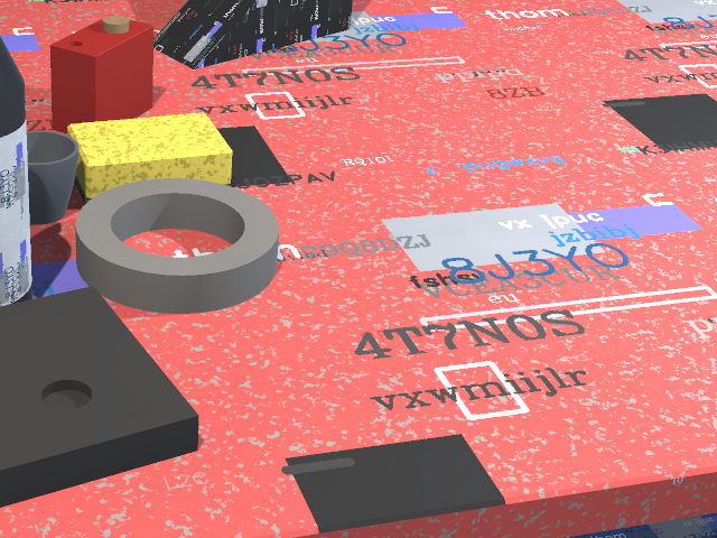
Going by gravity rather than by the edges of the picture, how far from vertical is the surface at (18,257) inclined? 0°
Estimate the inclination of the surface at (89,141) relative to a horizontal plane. 0°
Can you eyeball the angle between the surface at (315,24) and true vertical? 0°
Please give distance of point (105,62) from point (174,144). 9.1 cm
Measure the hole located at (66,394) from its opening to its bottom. 0.6 cm
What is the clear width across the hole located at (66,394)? 2.4 cm
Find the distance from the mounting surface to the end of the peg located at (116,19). 0.6 cm
